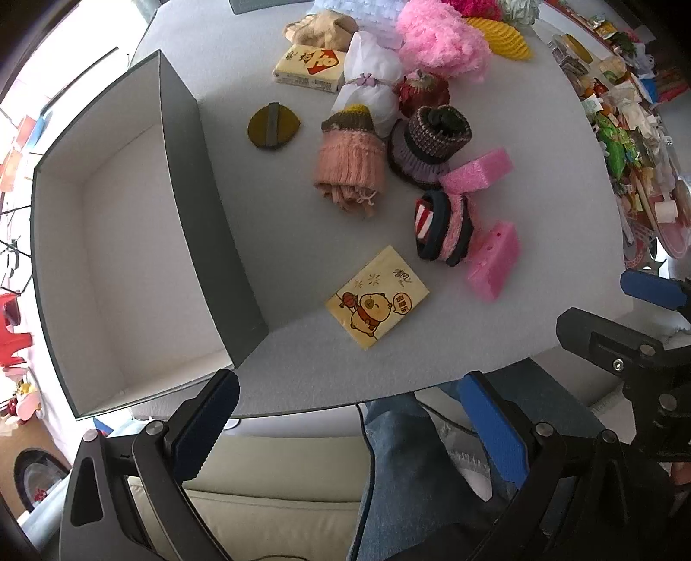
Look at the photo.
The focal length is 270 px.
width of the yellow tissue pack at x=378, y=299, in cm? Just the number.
7.3
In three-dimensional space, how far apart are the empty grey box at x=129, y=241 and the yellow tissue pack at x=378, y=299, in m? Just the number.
0.263
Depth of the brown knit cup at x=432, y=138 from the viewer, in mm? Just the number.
165
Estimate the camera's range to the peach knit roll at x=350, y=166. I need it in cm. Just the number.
17.6
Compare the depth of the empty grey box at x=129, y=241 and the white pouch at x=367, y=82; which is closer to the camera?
white pouch
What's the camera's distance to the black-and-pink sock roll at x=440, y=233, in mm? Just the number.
190
